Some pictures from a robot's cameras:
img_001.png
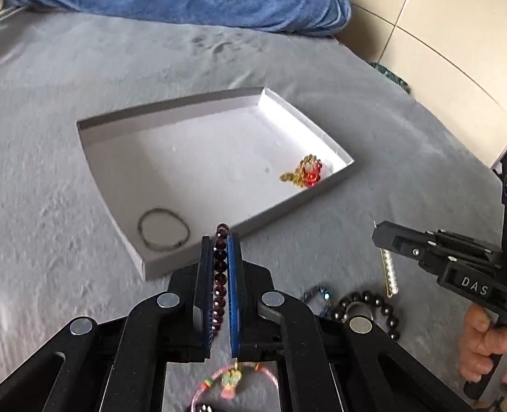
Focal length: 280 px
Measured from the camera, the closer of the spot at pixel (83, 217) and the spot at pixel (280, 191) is the spot at pixel (83, 217).
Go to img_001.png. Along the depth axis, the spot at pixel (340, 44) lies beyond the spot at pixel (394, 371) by 36.7 in.
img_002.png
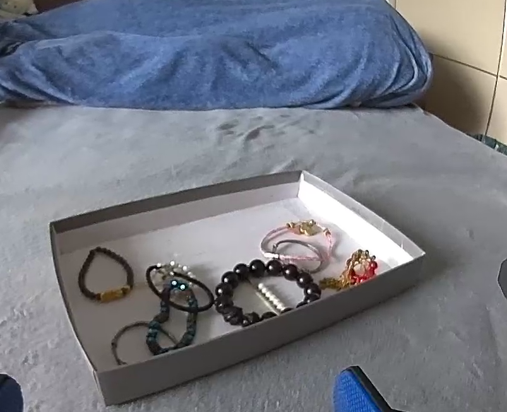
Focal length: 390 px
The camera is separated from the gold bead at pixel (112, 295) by 11.2 in.
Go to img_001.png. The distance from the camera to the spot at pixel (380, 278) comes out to 11.3 in.
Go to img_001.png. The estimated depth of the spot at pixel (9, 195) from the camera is 8.0 in.
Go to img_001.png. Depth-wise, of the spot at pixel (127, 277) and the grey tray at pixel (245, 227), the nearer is the spot at pixel (127, 277).
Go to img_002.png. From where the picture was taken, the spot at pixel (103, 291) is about 11.5 in away.
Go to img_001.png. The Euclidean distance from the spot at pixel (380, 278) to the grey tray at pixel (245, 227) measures 6.6 in.
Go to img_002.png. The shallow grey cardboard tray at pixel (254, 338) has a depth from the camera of 9.3 in.
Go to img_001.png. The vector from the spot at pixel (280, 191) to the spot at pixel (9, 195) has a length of 11.8 in.
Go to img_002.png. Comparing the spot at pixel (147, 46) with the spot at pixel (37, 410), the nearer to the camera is the spot at pixel (37, 410).
